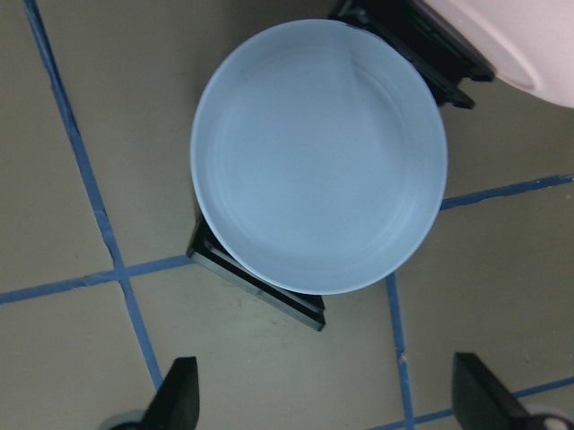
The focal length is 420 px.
* **nearest to cam (point (x=489, y=288)|point (x=66, y=258)):** Point (x=66, y=258).
* **nearest to cam (point (x=456, y=285)|point (x=166, y=30)):** Point (x=166, y=30).
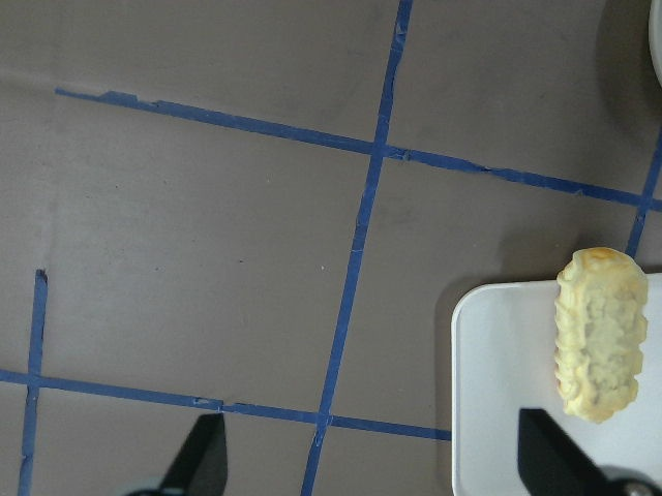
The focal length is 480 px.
* **nearest to cam (point (x=618, y=425)|point (x=149, y=122)):** Point (x=149, y=122).
* **nearest to cam (point (x=31, y=111)|point (x=313, y=466)):** Point (x=31, y=111).
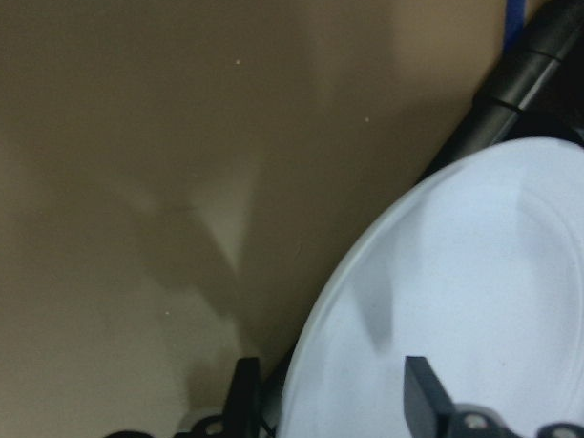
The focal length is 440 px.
* **nearest to cam (point (x=464, y=158)|point (x=140, y=101)):** Point (x=140, y=101).
